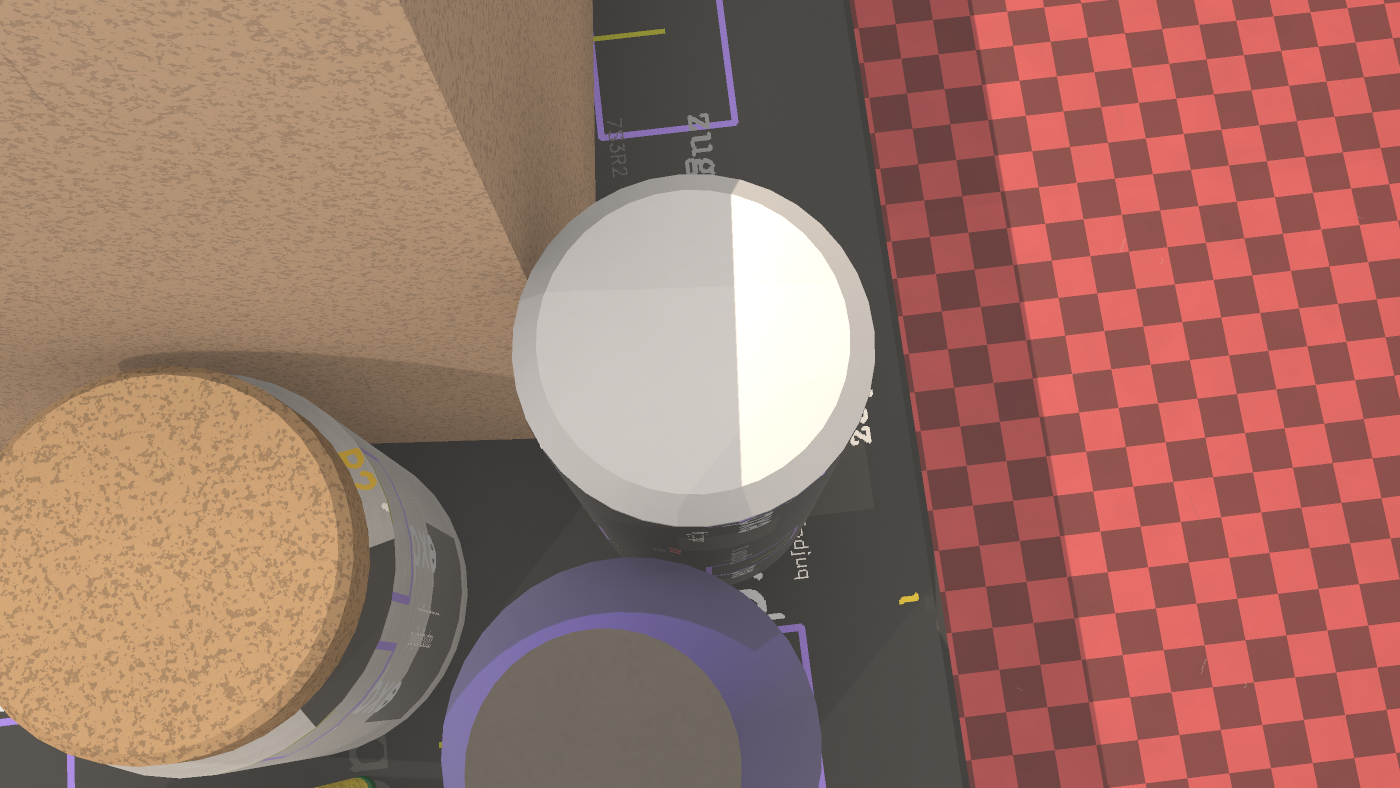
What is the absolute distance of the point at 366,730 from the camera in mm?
283

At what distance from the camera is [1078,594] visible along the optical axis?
3.764 ft

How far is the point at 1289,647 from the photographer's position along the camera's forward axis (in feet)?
3.729

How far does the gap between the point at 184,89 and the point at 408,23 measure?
0.091ft

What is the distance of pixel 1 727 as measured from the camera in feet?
1.035

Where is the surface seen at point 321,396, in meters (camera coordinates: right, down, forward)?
(-0.077, 0.001, 0.276)

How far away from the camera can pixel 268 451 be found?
22.8cm

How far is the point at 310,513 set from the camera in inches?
8.89

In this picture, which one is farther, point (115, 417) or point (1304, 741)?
point (1304, 741)

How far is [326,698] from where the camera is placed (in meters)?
0.237

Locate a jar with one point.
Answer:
(215, 577)

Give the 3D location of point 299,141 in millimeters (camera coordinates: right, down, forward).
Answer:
(-44, -28, 150)

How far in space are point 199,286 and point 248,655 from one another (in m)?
0.062

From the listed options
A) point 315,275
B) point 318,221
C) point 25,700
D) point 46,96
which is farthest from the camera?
point 25,700

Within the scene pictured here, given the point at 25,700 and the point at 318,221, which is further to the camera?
the point at 25,700

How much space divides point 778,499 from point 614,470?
24 millimetres

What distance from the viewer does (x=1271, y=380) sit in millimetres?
1184

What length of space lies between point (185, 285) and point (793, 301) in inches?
3.50
